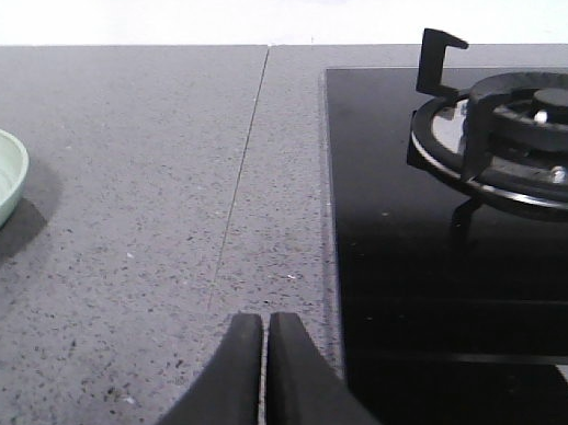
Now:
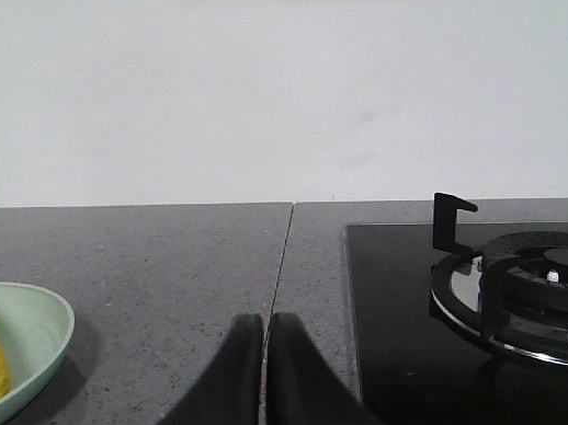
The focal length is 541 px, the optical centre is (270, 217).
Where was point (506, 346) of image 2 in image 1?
[485, 187]
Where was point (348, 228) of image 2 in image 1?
[327, 72]
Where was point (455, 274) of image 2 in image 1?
[437, 118]
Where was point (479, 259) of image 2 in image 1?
[464, 102]
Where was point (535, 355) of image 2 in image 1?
[514, 195]
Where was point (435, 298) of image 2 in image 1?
[415, 141]
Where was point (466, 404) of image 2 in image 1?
[440, 243]
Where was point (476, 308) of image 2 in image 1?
[457, 150]
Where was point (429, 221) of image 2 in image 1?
[414, 64]
